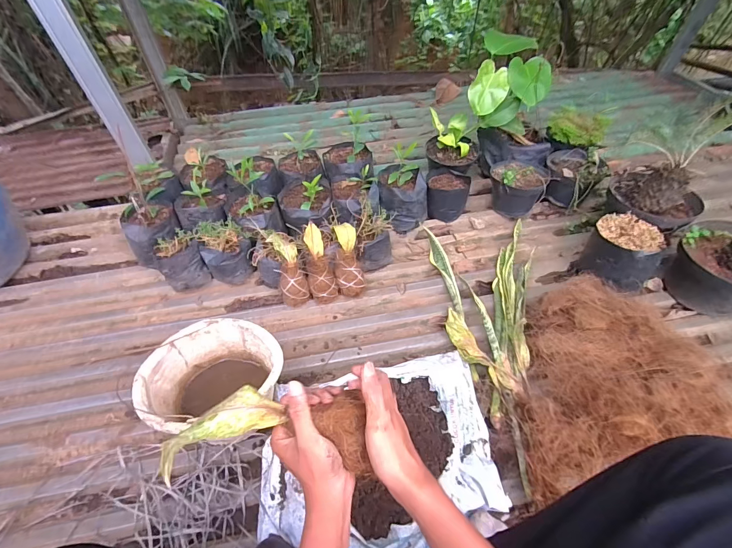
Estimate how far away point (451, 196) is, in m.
1.087
